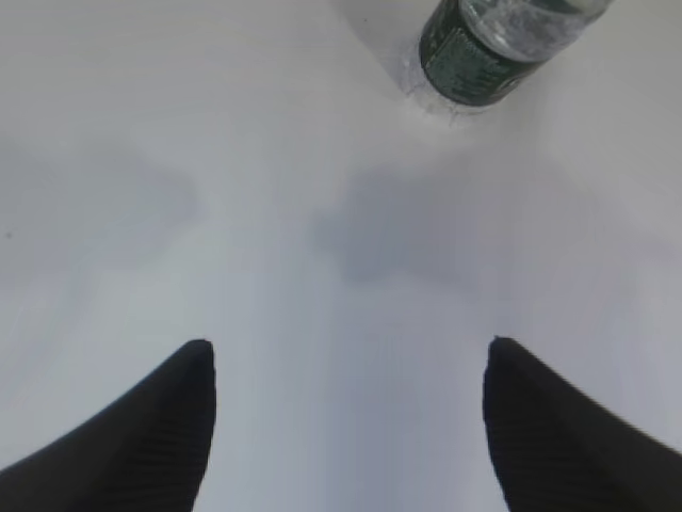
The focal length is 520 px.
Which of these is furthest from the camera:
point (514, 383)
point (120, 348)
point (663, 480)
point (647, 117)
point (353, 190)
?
point (647, 117)

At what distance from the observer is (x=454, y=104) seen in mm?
291

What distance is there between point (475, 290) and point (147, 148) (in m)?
0.198

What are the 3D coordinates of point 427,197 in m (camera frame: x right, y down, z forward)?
(0.051, -0.024, 0.305)

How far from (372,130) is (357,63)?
1.60 inches

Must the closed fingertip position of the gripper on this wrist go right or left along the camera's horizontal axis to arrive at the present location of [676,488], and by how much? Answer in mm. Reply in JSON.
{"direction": "right", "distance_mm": 40}

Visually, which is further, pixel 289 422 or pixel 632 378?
pixel 632 378

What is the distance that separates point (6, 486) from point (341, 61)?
10.95 inches

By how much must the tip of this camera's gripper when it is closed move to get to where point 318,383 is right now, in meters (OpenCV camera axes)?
(-0.014, 0.045, 0.159)

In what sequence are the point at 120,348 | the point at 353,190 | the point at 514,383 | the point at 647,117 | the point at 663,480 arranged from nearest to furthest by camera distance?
the point at 663,480
the point at 514,383
the point at 120,348
the point at 353,190
the point at 647,117

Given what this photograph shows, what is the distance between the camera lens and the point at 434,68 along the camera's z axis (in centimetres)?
27.6

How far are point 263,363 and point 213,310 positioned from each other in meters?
0.038

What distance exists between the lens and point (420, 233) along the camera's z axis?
0.301 meters

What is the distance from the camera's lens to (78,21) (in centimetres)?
28.1

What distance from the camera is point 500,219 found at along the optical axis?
31.1 centimetres

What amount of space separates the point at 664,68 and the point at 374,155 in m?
0.206

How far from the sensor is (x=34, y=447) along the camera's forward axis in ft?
0.827

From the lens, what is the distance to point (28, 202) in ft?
0.871

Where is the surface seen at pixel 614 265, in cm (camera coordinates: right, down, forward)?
(16.5, 1.6, 32.0)

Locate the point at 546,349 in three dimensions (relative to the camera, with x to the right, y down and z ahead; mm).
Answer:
(119, 64, 305)

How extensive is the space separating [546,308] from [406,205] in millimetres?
102

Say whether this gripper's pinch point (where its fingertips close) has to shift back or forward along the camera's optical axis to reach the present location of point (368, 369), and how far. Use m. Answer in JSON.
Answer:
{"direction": "forward", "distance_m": 0.165}

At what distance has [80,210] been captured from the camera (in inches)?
10.62

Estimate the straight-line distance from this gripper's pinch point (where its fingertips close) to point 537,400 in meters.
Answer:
0.043

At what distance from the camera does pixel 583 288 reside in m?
0.314

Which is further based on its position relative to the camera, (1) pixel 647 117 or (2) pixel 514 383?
(1) pixel 647 117
